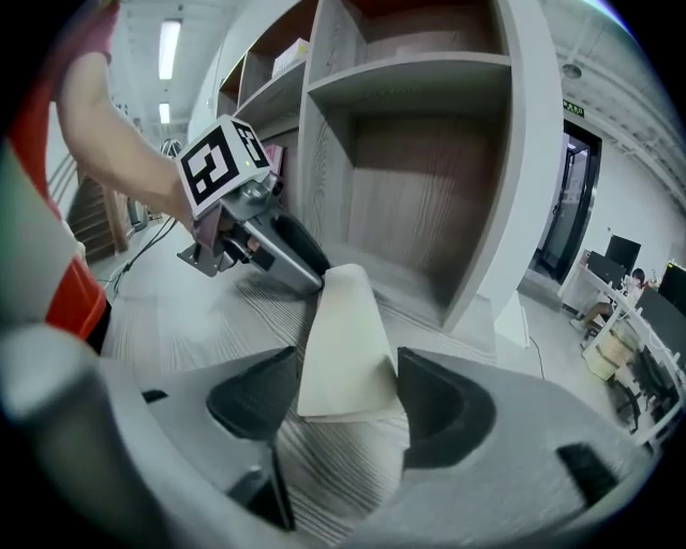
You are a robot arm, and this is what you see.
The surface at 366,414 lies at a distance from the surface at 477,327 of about 19 cm.
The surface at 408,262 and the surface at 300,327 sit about 24 cm from each other.
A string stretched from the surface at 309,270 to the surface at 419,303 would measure 15 cm.
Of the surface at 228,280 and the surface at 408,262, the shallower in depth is the surface at 228,280.
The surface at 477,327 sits 17 cm from the camera.
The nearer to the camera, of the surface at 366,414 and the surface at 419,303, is the surface at 366,414.
